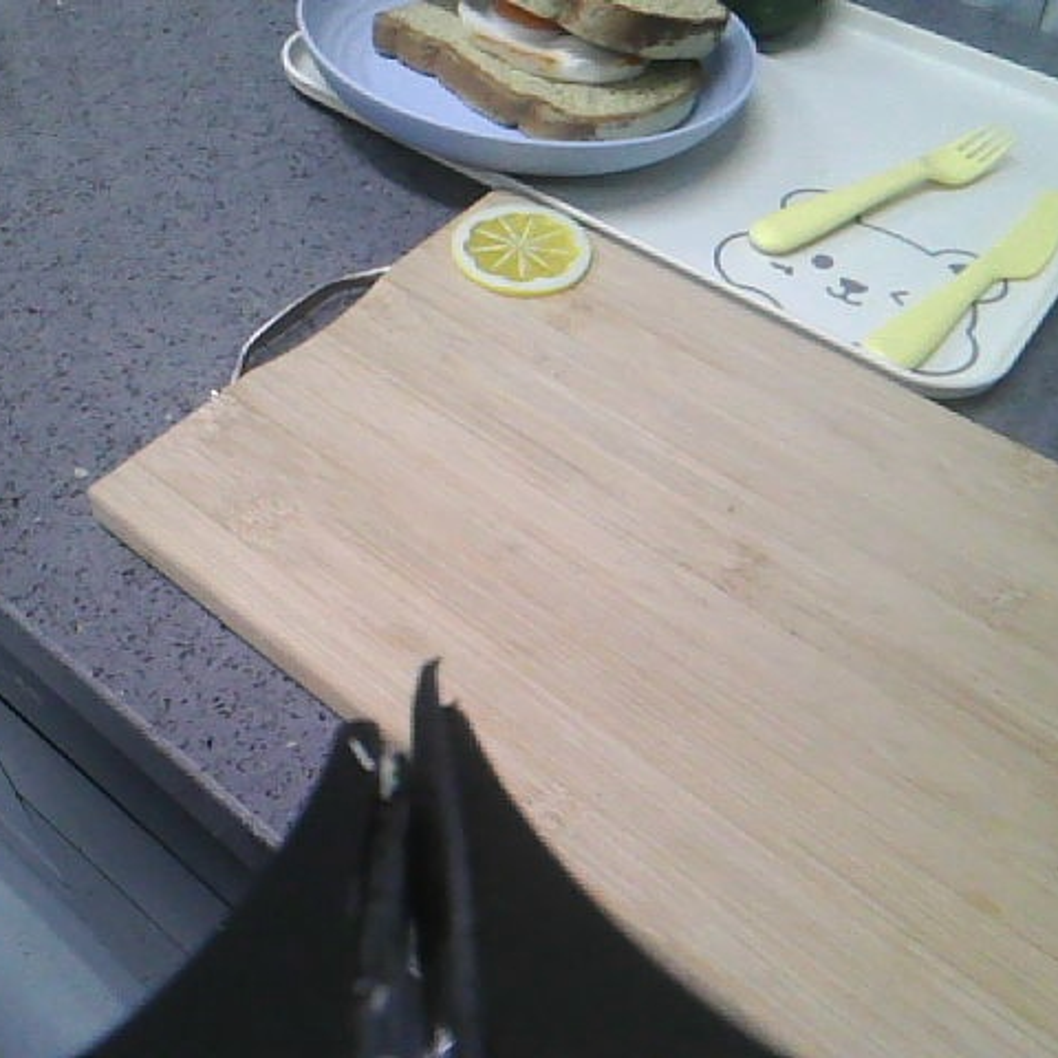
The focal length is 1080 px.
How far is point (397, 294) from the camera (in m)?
0.44
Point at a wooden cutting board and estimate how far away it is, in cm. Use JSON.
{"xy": [660, 596], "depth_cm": 35.0}
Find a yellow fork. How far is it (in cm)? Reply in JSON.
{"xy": [878, 188], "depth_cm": 50.0}
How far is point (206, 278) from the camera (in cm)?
46.6
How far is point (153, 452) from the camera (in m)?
0.38
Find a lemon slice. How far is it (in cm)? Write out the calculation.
Position in the image: (519, 247)
Edge pixels: (452, 250), (591, 250)
Span in the image = 591 − 452 = 139 px
Physical span ≈ 5.8 cm
Depth = focal length × physical span / span in the image = 1080 × 5.8 / 139 = 45.1 cm
